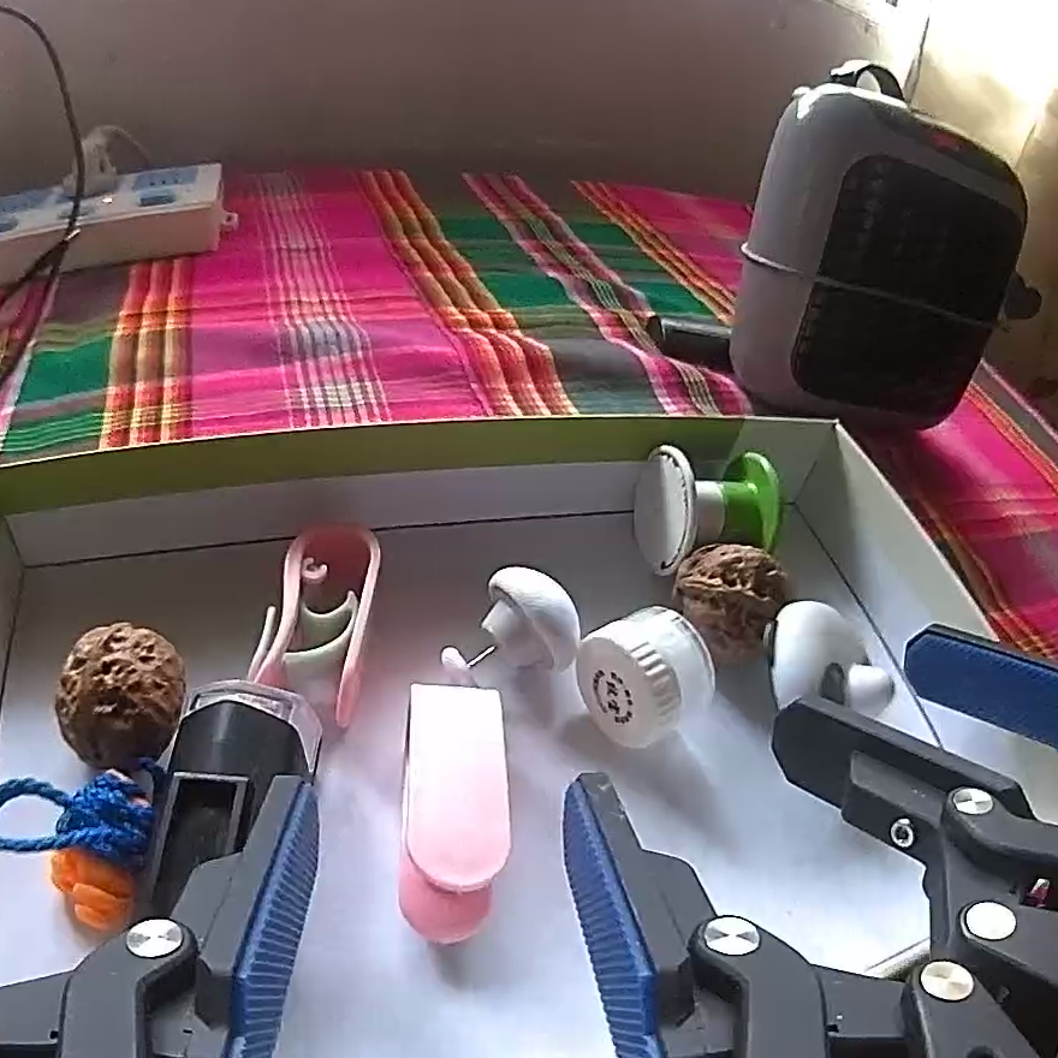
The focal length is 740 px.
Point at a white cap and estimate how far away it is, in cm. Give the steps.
Position in the image: (647, 675)
Endpoints: (618, 620), (675, 734)
Size in the image = sqrt((675 - 618)^2 + (734 - 620)^2) = 127 px
Actual size ≈ 2.6 cm
Depth = focal length * actual size / size in the image = 740 * 2.6 / 127 = 15.1 cm
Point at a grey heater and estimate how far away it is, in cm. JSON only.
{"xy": [879, 266], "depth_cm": 20.6}
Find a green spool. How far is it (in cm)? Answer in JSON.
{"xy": [711, 506], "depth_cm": 18.0}
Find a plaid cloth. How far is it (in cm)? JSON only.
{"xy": [320, 320], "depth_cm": 27.2}
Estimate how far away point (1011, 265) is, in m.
0.199
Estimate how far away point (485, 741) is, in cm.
13.4
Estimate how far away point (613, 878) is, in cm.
9.0
